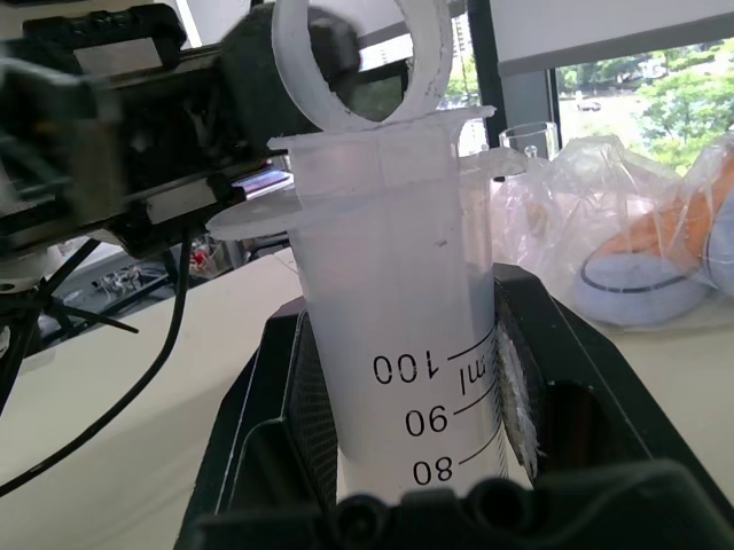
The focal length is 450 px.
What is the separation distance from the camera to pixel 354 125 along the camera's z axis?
67mm

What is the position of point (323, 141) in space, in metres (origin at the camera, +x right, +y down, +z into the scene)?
(-0.005, -0.019, 0.067)

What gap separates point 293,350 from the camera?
2.93 inches

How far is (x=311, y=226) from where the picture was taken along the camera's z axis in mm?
70

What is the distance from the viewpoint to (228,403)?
6.6 centimetres

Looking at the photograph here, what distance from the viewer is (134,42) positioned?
0.310 feet

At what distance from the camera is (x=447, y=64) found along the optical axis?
0.067m

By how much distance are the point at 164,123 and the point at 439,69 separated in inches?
2.57

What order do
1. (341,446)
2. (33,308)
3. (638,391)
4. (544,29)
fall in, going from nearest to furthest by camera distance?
1. (638,391)
2. (341,446)
3. (33,308)
4. (544,29)

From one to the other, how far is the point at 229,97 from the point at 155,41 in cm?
1.9

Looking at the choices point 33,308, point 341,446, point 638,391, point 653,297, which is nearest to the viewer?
point 638,391

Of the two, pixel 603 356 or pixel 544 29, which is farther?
pixel 544 29

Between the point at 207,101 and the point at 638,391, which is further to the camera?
the point at 207,101

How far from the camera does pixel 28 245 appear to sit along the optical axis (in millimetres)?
94

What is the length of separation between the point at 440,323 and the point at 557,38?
3.021ft

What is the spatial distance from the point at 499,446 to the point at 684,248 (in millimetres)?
313

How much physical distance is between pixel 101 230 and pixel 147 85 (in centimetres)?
3.4

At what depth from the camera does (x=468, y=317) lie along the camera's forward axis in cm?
7.3

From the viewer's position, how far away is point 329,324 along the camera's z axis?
7.6 cm

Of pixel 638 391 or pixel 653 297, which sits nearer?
pixel 638 391

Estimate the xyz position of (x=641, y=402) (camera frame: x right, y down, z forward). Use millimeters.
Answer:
(39, 18, 62)

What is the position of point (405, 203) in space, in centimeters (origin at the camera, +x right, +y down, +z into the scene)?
(0.7, -1.0, 6.6)

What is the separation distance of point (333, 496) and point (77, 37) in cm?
10.0
